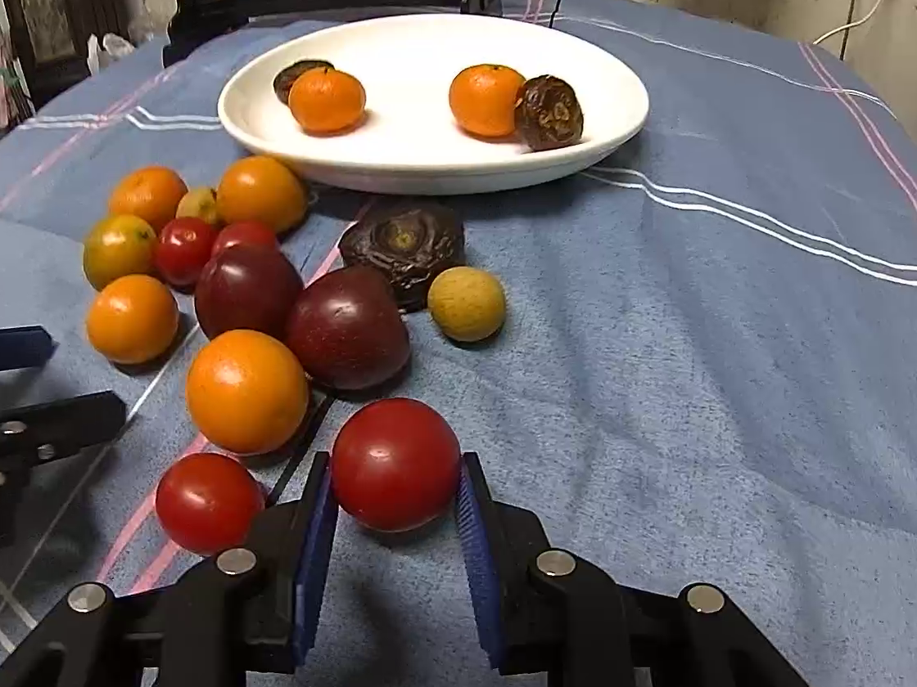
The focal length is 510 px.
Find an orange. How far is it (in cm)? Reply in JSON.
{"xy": [246, 390], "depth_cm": 13.4}
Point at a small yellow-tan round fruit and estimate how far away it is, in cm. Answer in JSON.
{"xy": [465, 302], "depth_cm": 16.1}
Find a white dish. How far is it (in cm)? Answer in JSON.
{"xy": [410, 146], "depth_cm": 25.7}
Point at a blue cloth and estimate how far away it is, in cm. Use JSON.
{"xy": [747, 379], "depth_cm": 14.7}
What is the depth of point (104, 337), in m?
0.167
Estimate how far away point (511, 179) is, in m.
0.201
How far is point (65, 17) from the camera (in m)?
1.115
